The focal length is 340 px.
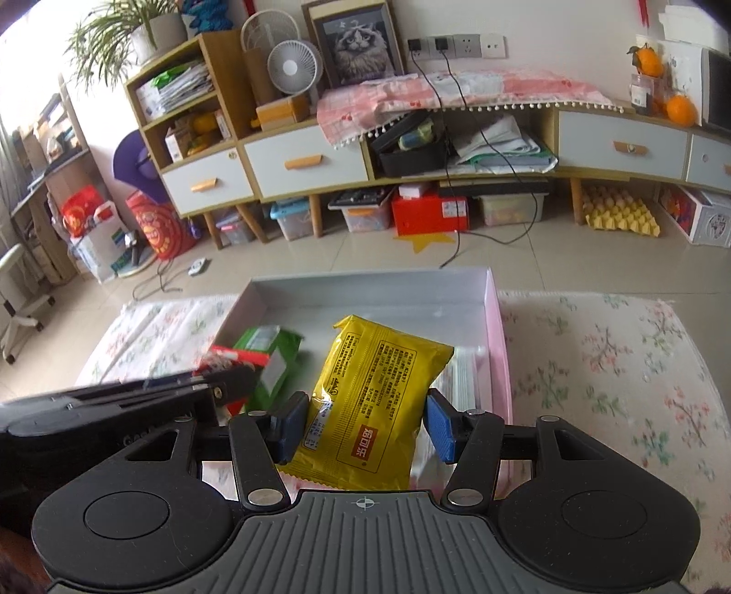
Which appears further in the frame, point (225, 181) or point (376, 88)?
point (225, 181)

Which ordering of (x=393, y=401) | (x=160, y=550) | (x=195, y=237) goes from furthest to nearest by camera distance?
(x=195, y=237)
(x=393, y=401)
(x=160, y=550)

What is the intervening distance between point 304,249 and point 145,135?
72.5 cm

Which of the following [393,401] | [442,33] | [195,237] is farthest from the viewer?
[195,237]

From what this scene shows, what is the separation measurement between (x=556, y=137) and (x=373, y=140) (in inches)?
19.34

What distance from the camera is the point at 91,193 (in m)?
1.187

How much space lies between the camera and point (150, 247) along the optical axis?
137.5 centimetres

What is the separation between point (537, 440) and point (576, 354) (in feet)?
0.726

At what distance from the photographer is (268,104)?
2.644 ft

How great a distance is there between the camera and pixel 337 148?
0.834 m

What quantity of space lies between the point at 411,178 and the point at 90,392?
0.891 meters

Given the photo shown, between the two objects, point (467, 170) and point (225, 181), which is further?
point (225, 181)

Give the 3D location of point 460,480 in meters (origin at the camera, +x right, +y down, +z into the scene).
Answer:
(0.019, 0.034, 0.062)

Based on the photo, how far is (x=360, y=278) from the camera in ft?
1.061

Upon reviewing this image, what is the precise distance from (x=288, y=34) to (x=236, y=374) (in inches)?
44.17

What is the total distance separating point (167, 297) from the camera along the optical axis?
1.088 meters

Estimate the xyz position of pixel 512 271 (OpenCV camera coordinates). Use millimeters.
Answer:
(369, -111, 806)

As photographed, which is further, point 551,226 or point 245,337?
point 551,226

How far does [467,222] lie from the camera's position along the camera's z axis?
940 mm

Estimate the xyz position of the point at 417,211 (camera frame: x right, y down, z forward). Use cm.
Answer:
(14.5, -29.9, 94.5)

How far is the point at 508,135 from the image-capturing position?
0.766 meters

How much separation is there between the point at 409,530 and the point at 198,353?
35.2 cm

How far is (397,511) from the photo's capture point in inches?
2.11
